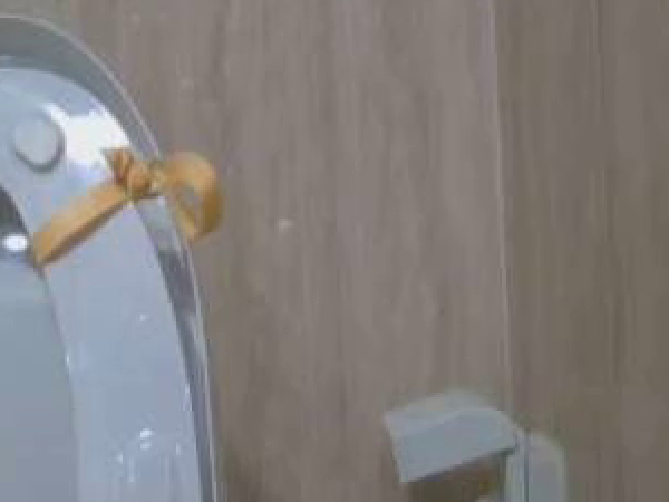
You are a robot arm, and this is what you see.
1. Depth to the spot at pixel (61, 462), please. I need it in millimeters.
494 mm
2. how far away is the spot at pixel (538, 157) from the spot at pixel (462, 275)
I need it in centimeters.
12.0 cm
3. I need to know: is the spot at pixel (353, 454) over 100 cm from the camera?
no
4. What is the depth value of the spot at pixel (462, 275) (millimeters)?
793 mm
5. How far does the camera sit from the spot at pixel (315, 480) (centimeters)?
75.8 cm
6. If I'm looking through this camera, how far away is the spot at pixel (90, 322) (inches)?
18.5 in
